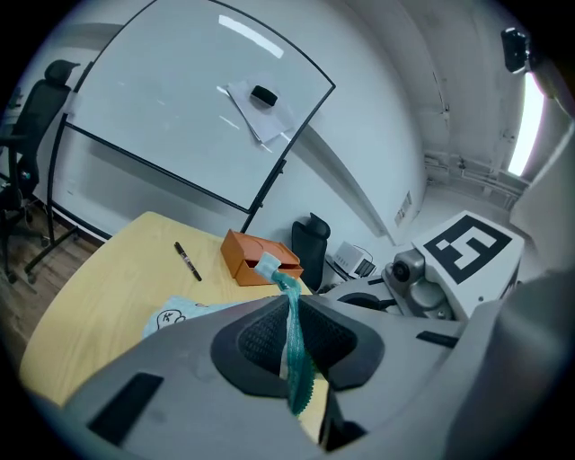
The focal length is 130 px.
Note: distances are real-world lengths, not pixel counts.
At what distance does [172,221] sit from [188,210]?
0.48 metres

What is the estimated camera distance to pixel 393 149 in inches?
45.29

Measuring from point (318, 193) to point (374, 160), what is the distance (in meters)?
0.65

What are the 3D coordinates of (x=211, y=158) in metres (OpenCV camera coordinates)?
(-0.328, -0.296, 0.486)

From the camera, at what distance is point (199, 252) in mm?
336

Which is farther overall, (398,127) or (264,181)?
(398,127)

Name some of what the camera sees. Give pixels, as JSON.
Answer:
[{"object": "pouch", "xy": [294, 324]}]

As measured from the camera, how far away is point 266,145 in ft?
1.83

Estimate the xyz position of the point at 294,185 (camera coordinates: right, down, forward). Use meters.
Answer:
(0.035, -0.335, 1.015)

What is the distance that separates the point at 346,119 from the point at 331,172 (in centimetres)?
44.0

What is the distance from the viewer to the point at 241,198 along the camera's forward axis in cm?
61.6

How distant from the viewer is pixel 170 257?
25.2cm

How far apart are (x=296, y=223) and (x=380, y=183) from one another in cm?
105.2

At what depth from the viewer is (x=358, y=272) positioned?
1.15 m

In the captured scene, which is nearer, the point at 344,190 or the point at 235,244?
the point at 235,244

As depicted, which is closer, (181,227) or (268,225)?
(181,227)

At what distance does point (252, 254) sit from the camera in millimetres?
358

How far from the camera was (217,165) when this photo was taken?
0.51 meters
